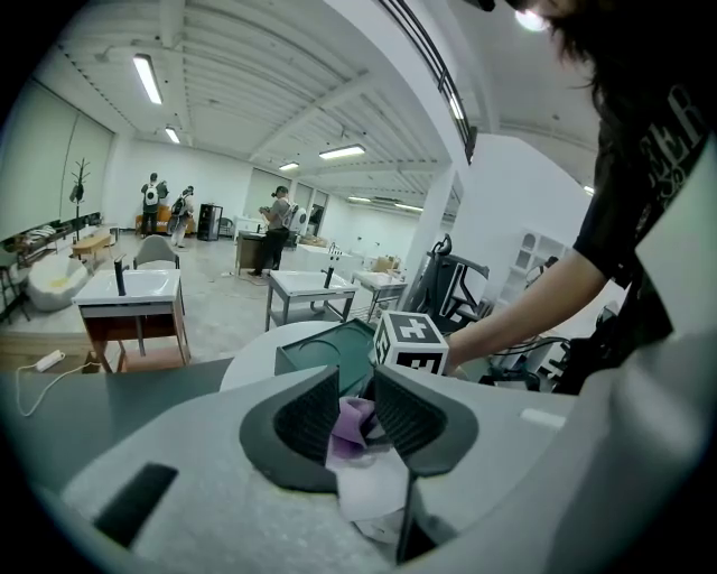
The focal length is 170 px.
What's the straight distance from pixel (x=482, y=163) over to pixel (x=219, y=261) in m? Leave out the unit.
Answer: 5.57
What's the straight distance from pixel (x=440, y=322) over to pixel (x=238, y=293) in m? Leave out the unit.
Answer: 2.71
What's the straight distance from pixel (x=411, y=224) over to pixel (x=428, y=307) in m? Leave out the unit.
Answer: 4.05
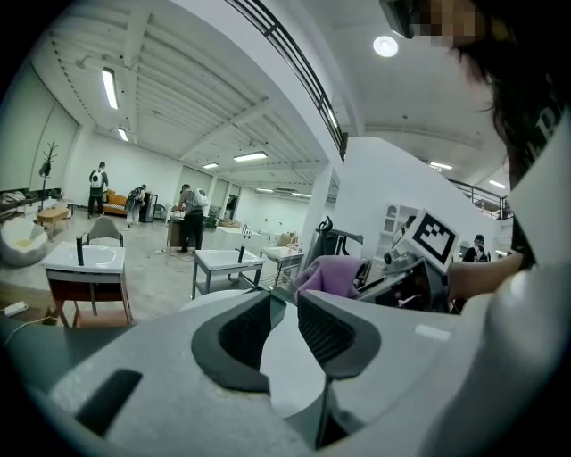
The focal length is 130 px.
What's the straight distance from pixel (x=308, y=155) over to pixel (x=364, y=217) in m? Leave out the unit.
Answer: 1.98
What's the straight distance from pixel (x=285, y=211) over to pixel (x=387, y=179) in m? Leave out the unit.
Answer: 3.76
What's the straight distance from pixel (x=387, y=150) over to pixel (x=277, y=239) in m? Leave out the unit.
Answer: 4.75
